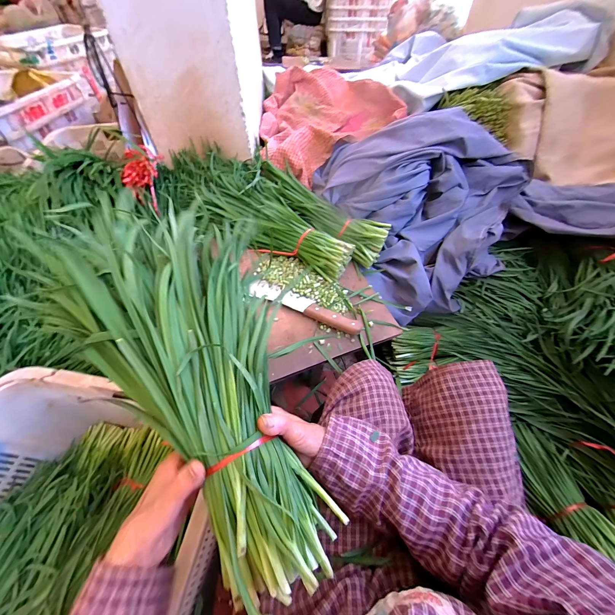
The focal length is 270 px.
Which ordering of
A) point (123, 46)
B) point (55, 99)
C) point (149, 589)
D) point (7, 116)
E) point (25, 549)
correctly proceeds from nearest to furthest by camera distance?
1. point (149, 589)
2. point (25, 549)
3. point (123, 46)
4. point (7, 116)
5. point (55, 99)

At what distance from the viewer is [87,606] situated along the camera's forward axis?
0.230 meters

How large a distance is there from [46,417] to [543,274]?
49.51 inches

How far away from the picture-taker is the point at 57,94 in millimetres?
1240

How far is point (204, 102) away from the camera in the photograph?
0.671 m

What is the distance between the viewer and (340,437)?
33.7cm

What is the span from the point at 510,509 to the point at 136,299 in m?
0.478

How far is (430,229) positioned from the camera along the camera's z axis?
694mm

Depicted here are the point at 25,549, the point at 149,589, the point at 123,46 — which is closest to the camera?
the point at 149,589

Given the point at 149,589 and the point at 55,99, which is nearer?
the point at 149,589

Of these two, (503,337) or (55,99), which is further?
(55,99)

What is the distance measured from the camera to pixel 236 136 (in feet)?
2.436

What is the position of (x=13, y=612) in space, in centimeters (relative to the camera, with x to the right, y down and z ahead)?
(-47.0, 48.9, 44.0)

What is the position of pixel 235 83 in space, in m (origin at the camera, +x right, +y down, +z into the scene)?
(-0.170, -0.526, 0.645)

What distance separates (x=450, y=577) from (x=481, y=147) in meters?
0.807

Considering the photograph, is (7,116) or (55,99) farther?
(55,99)

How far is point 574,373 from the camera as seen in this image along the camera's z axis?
2.056 ft

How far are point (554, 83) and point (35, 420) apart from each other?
1560mm

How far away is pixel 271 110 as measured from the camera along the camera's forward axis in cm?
106.2

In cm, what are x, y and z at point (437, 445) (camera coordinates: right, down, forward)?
(20.6, 21.8, 43.5)

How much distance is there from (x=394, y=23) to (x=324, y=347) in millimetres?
2379

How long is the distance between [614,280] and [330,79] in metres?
1.189

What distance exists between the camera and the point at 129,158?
0.685 m
